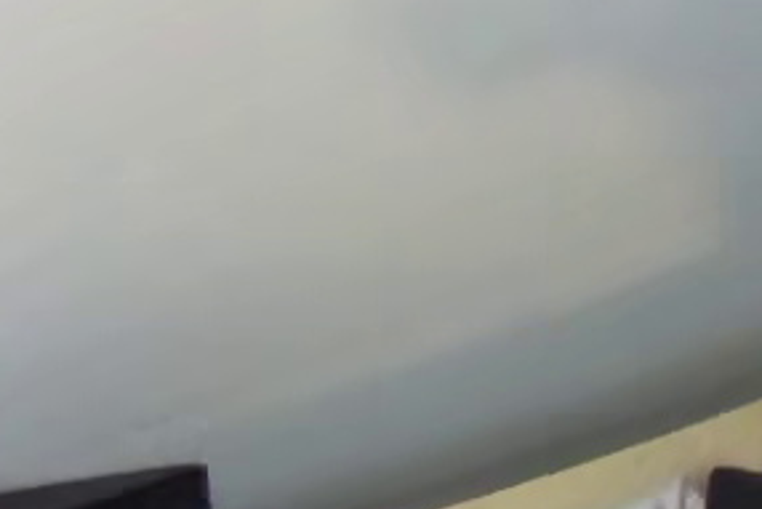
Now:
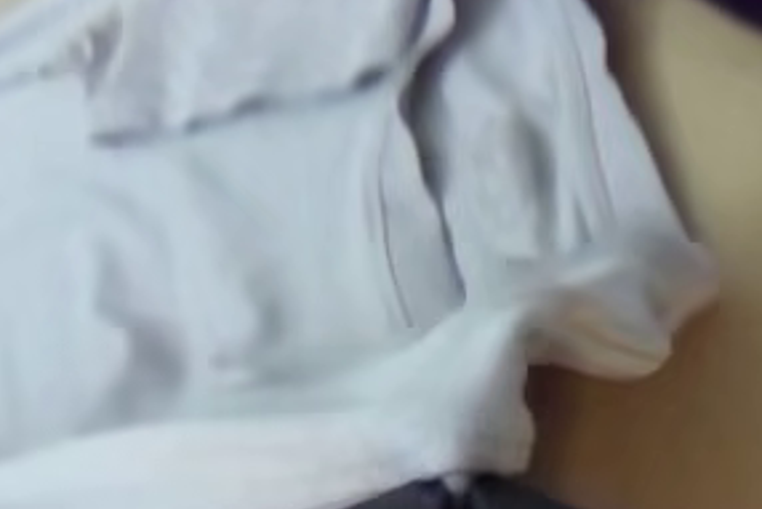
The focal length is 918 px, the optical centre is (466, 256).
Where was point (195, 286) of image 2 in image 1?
out of view
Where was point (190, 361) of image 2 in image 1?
out of view
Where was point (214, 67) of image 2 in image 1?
out of view
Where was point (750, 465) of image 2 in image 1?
out of view
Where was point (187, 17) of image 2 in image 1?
out of view
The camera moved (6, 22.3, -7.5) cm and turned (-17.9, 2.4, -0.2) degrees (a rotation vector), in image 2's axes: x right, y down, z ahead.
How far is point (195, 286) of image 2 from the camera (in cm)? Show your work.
Match in image 1: out of view, so can't triangulate
Estimated depth ≈ 33.7 cm
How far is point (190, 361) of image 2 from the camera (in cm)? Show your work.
Match in image 1: out of view, so can't triangulate
Estimated depth ≈ 32.7 cm
